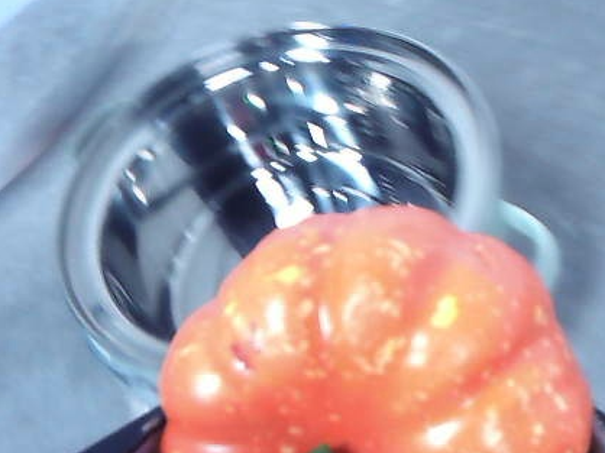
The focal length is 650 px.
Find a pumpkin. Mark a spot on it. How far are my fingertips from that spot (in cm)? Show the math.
Where the fingertips would meet: pixel (375, 417), depth ≈ 13.4 cm
Pumpkin: pixel (387, 410), depth ≈ 9.4 cm
Ahead = object depth − fingertip depth = 9.4 − 13.4 = -4.0 cm
Right of the fingertips ≈ 0.2 cm
Down from the fingertips ≈ -0.9 cm
Total distance = √(ahead² + right² + down²) = √((-4.0)² + 0.2² + (-0.9)²) = 4.1 cm
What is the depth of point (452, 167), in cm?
36.3
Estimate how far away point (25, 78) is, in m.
0.689
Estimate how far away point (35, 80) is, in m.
0.684
